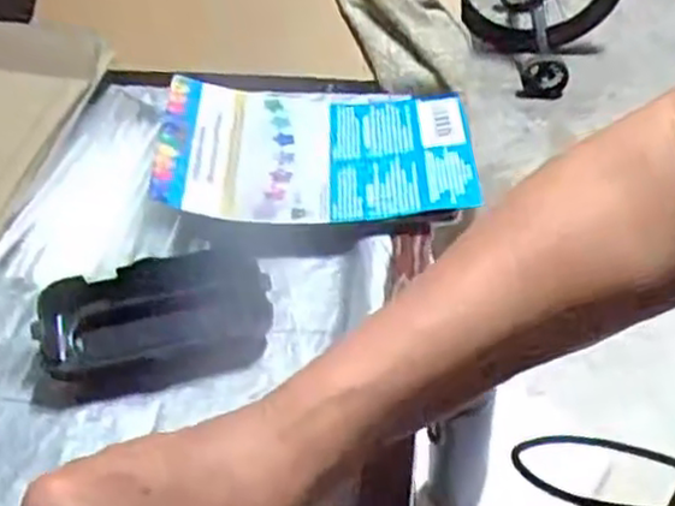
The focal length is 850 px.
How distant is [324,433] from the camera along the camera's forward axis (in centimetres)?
29.1

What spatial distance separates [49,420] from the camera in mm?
399

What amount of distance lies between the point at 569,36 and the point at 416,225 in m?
1.785

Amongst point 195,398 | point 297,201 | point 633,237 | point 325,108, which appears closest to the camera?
point 633,237

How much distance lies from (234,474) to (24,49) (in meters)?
0.412

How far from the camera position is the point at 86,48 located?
58.6 centimetres

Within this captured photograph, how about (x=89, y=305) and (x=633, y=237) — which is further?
(x=89, y=305)

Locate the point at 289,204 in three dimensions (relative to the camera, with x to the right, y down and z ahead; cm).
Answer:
(-2.7, -2.7, 47.6)

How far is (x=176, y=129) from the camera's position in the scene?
50.0cm

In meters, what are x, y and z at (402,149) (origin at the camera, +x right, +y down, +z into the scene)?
(0.038, -0.061, 0.499)

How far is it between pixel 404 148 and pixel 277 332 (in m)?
0.140

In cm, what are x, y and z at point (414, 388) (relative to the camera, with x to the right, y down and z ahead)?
(2.8, 4.9, 30.7)

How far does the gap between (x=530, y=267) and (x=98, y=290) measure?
22.3 centimetres

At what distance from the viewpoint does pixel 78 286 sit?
1.400 ft

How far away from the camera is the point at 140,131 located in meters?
0.537

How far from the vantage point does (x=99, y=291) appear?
43.1 centimetres

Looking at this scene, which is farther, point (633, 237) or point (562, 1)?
point (562, 1)

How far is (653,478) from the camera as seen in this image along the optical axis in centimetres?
96.9

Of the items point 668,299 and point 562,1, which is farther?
point 562,1

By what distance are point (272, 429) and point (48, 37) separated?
39.7 cm

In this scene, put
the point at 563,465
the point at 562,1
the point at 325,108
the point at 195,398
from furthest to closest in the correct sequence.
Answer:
the point at 562,1 → the point at 563,465 → the point at 325,108 → the point at 195,398

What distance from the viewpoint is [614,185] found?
32.7 centimetres

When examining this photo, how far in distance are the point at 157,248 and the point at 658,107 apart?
0.262 meters
